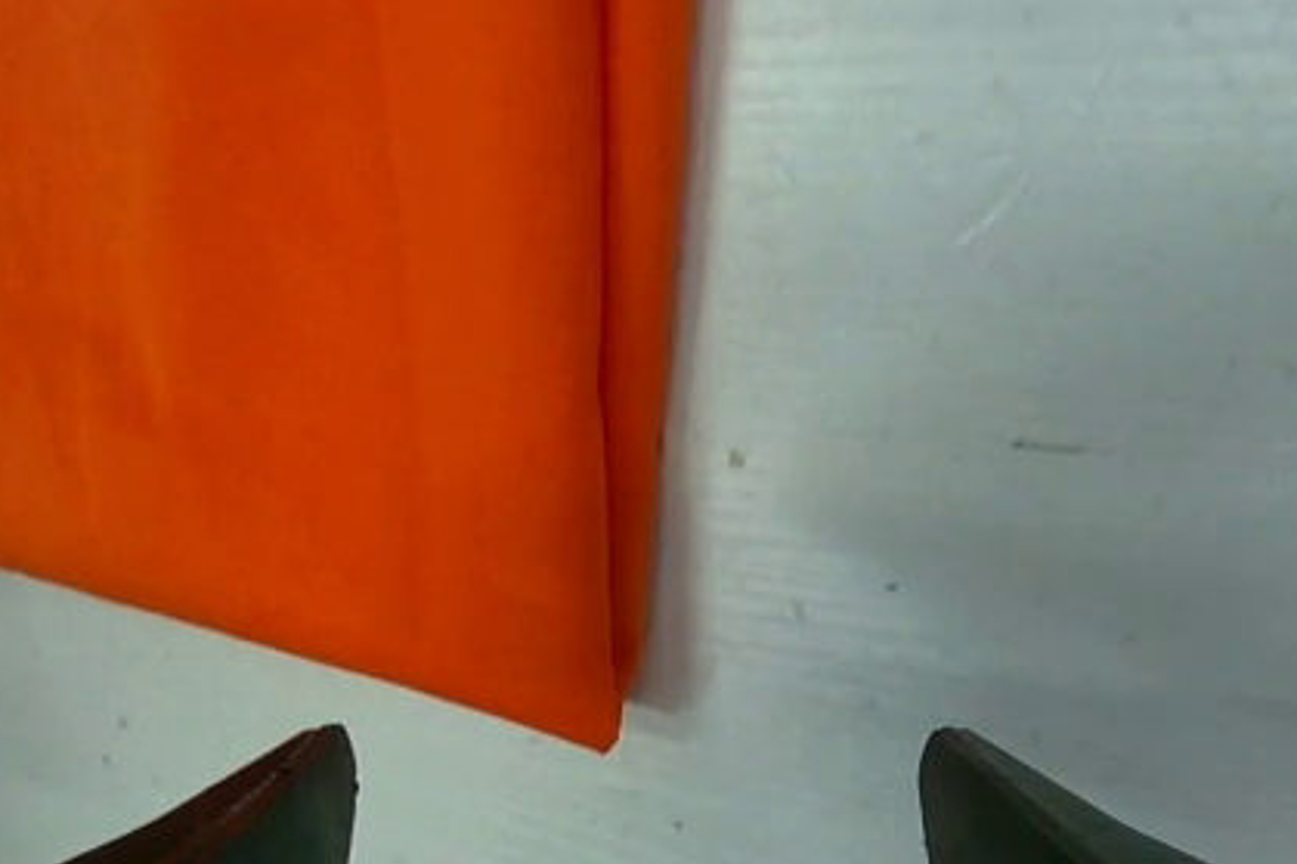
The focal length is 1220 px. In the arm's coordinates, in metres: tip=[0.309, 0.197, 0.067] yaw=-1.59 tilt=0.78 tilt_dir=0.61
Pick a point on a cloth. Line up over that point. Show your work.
Cloth: at (184, 221)
Where the gripper would land: (818, 640)
Offset right in the picture: about -0.117 m
Offset up in the picture: about 0.068 m
Picture right, in the arm's axes = (cos(yaw), sin(yaw)) = (cos(-1.59), sin(-1.59)) = (-0.019, -1.000)
Picture up, in the arm's axes = (-sin(yaw), cos(yaw)) = (1.000, -0.019)
Move = offset right * picture right + offset up * picture up = -0.117 * (-0.019, -1.000) + 0.068 * (1.000, -0.019) = (0.070, 0.116) m
Target = tip + move = (0.309, 0.197) + (0.070, 0.116) = (0.379, 0.313) m
Distance to move = sqrt(0.070^2 + 0.116^2) = 0.135 m
Already lined up (within 0.02 m)? 0.135 >= 0.02, so no
